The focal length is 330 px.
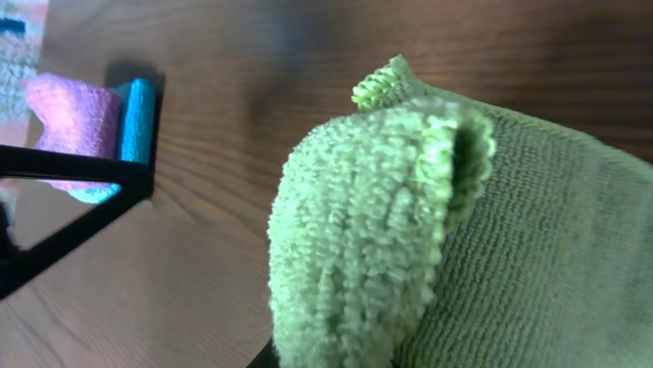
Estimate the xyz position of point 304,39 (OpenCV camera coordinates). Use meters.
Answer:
(-0.013, -0.100, 0.231)

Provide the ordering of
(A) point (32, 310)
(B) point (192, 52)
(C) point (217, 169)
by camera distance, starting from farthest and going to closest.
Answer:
(A) point (32, 310) → (B) point (192, 52) → (C) point (217, 169)

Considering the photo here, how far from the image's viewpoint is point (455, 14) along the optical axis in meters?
0.17

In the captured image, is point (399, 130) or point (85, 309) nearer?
point (399, 130)

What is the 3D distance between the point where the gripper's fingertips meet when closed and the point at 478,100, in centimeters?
12.3

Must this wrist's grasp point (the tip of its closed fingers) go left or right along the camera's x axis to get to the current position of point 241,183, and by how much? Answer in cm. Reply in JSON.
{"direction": "left", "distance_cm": 6.3}

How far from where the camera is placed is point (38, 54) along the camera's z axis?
2.146 feet

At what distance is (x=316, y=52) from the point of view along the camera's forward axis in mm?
223

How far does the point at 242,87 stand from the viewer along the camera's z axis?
26.6 centimetres

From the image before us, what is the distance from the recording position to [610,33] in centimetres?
13.2

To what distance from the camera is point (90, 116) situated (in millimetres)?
321

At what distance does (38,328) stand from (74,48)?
43.8cm

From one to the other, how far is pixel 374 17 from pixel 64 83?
32.3 cm

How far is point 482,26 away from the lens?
0.16 meters

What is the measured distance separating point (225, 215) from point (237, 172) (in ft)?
0.12

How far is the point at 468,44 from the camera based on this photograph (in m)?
0.16

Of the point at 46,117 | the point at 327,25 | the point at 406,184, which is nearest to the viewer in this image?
the point at 406,184

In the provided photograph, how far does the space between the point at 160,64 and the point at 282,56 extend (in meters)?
0.18

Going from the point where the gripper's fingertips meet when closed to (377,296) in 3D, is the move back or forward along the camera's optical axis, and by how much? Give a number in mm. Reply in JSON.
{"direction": "back", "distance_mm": 32}

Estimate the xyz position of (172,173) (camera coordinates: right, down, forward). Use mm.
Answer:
(-144, -9, 316)

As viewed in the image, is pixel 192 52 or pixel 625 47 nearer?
pixel 625 47

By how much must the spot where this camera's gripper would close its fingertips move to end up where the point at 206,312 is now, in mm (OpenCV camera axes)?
(-94, 70, 171)

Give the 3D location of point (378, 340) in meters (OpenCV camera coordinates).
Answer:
(0.010, 0.029, 0.061)

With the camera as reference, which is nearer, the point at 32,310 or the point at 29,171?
the point at 29,171

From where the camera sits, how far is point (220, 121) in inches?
10.96

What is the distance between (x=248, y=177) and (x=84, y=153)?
19.4cm
